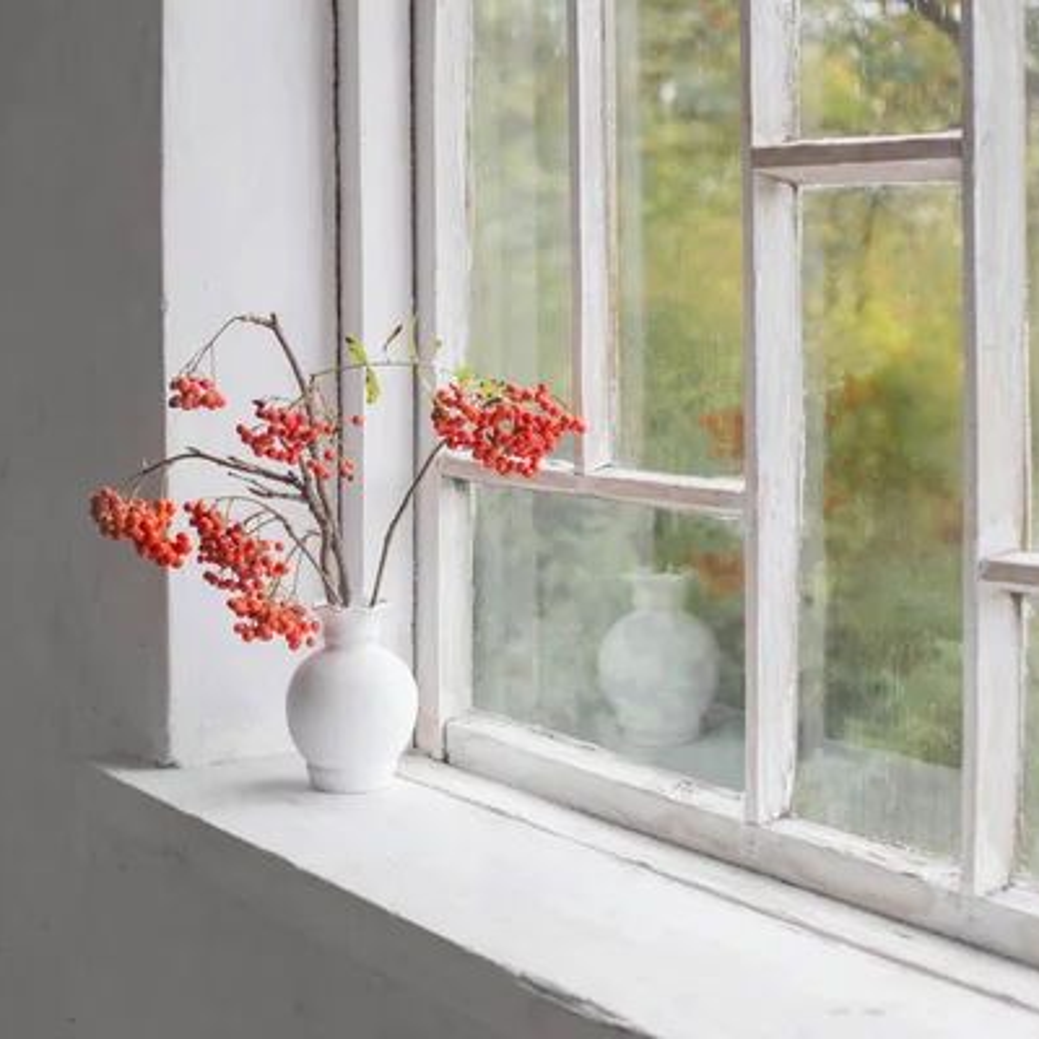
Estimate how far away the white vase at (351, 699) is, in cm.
148.9
